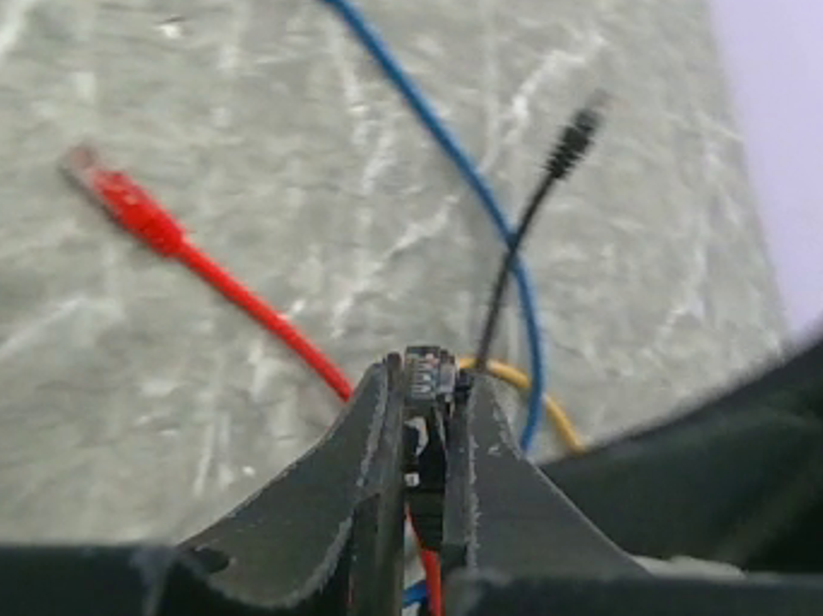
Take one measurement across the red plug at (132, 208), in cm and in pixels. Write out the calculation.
Real size: about 4.6 cm
Edge pixels: (70, 150), (179, 252)
Size in pixels = sqrt((179 - 70)^2 + (252 - 150)^2) = 149 px
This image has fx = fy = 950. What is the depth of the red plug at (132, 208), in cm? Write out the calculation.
Depth = focal length * real size / size in pixels = 950 * 4.6 / 149 = 29.3 cm
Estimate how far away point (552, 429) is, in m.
0.465
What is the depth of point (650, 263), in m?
0.610
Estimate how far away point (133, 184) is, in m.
0.304
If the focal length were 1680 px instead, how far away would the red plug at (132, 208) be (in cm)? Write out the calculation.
Depth = focal length * real size / size in pixels = 1680 * 4.6 / 149 = 51.9 cm
